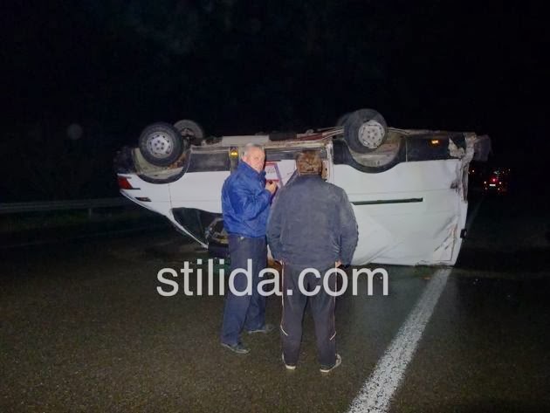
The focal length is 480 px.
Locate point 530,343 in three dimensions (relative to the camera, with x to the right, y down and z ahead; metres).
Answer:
(2.21, 1.18, 4.19)

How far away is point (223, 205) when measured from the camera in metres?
4.10

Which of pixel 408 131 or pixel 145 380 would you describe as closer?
pixel 145 380

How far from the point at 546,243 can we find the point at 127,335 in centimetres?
863

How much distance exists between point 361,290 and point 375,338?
1605mm

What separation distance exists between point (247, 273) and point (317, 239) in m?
0.83

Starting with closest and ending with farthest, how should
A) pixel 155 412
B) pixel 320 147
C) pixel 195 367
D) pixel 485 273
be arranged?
pixel 155 412
pixel 195 367
pixel 320 147
pixel 485 273

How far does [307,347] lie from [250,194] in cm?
140

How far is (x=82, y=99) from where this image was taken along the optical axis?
23.2m

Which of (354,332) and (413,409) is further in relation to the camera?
(354,332)

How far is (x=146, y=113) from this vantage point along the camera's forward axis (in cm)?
2656

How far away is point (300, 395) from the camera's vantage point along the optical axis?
10.7ft

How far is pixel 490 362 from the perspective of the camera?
3.76 meters

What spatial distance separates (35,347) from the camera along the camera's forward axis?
404 cm

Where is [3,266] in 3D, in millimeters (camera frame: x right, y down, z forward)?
(-4043, 896, 7203)

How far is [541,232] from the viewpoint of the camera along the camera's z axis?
1124cm

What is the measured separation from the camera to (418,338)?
4.31m

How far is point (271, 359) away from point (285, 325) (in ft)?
1.42

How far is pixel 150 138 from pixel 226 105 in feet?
94.1

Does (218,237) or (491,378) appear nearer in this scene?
(491,378)

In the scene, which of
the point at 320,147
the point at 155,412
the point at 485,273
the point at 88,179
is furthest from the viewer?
the point at 88,179

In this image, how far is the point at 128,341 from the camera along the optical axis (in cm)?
421

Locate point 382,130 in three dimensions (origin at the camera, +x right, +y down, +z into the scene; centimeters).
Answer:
(121, -85, 543)
